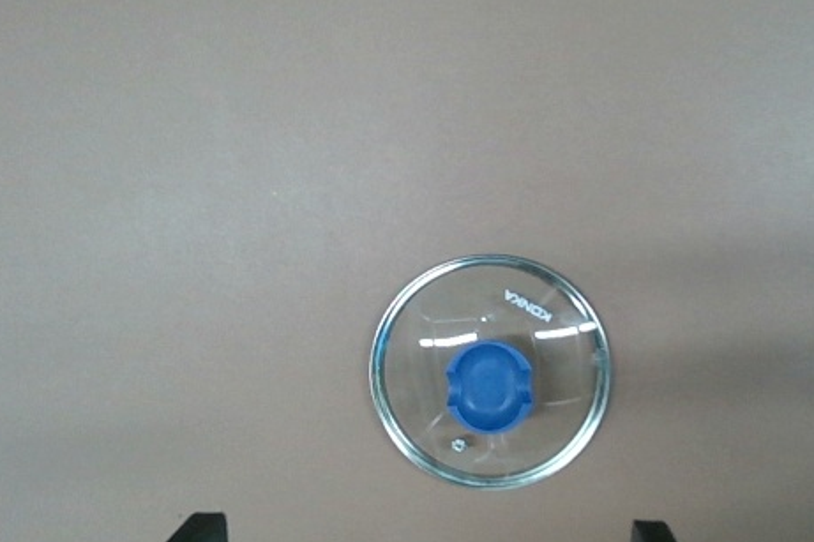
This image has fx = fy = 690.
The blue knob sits 444 mm from the camera.
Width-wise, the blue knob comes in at 53 mm.
